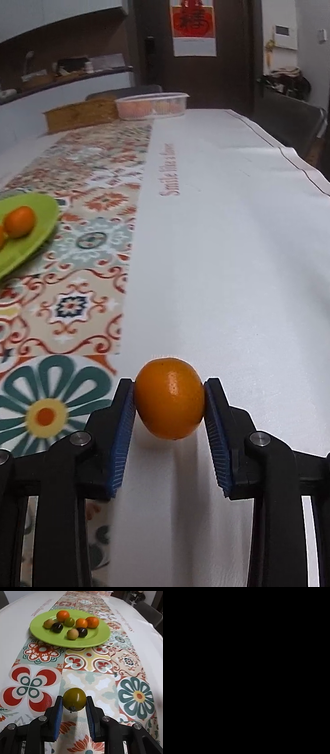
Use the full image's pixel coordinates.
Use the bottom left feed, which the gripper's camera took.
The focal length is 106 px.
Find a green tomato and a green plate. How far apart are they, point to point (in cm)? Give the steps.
Green tomato: at (74, 699), depth ≈ 10.9 cm
Green plate: at (92, 641), depth ≈ 22.0 cm
Offset in the image plane ≈ 10.4 cm
Depth offset = 22.0 - 10.9 = 11.1 cm
Straight-line distance = √(offset in the image plane² + depth offset²) = √(10.4² + 11.1²) = 15.2 cm
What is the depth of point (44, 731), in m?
0.07
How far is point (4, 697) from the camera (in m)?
0.14
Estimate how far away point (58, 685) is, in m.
0.17
